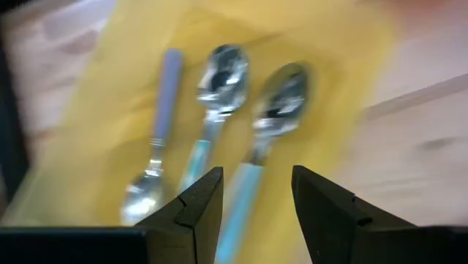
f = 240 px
Operator: What offset, measured in the gripper's frame, separates the fingertips from the metal spoon at <223, 83>? A rough figure will do. Reply in plain English.
Robot: Head 1 inch to the left, 1 inch up and 4 inches forward.
